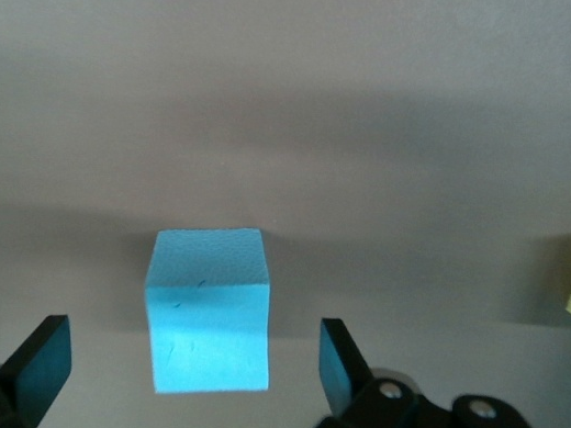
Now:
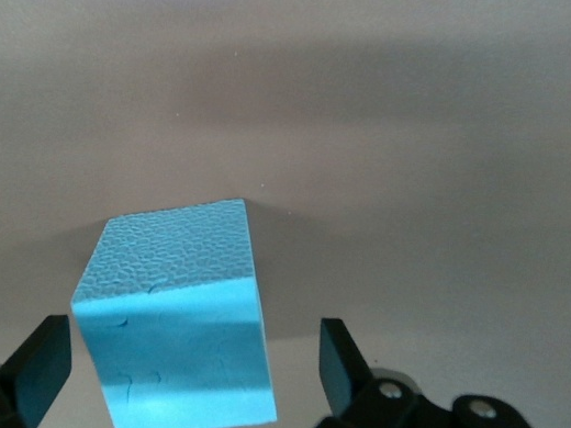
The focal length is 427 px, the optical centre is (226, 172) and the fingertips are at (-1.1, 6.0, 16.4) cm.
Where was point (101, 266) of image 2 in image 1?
[162, 264]
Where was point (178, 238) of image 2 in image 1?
[214, 252]
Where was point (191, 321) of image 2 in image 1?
[222, 310]
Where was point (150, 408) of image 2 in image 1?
[181, 369]
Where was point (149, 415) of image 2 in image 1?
[180, 374]
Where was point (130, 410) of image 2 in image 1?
[167, 369]
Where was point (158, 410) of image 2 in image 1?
[186, 371]
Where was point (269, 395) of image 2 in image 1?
[266, 370]
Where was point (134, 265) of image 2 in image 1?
[185, 266]
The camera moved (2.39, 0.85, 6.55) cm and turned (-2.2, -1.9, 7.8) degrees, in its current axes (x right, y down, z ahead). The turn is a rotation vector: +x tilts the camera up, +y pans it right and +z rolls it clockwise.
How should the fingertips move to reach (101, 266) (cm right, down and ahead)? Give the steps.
Same point in image 1: (162, 264)
Lens distortion: small
Without the rotation = (162, 264) rotated by (2.2, 1.9, -7.8) degrees = (189, 253)
Shift in x = 189 - 101 = 88 px
Pixels from centre = 189 - 226 = -37 px
Depth = (focal length · move right - pixels from centre · move ahead) / shift = (427 · 2.39 - (-37) · 6.55) / 88 = (1020.53 - (-242.35)) / 88 = 1262.88 / 88 = 14.4 cm
Right of the camera = (x - centre x) · depth / focal length = (101 - 226) · 14.4 / 427 = -4.2 cm
Down from the camera = (y - centre y) · depth / focal length = (266 - 172) · 14.4 / 427 = 3.2 cm
Offset = (right, down, depth) - fingertips = (-4.2, 3.2, 14.4) - (-1.1, 6.0, 16.4) = (-3.1, -2.8, -2.0) cm
Is that point where the fingertips would close? no
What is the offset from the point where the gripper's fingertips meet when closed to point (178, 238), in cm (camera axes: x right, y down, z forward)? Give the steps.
Same point in image 1: (214, 252)
Lens distortion: small
Without the rotation = (214, 252) rotated by (2.2, 1.9, -7.8) degrees = (238, 235)
Shift in x = 238 - 178 = 60 px
Pixels from centre = 238 - 226 = 12 px
Depth = (focal length · move right - pixels from centre · move ahead) / shift = (427 · 2.39 - 12 · 6.55) / 60 = (1020.53 - 78.6) / 60 = 941.93 / 60 = 15.7 cm
Right of the camera = (x - centre x) · depth / focal length = (178 - 226) · 15.7 / 427 = -1.8 cm
Down from the camera = (y - centre y) · depth / focal length = (238 - 172) · 15.7 / 427 = 2.4 cm
Offset = (right, down, depth) - fingertips = (-1.8, 2.4, 15.7) - (-1.1, 6.0, 16.4) = (-0.7, -3.6, -0.7) cm
Is that point where the fingertips would close? no
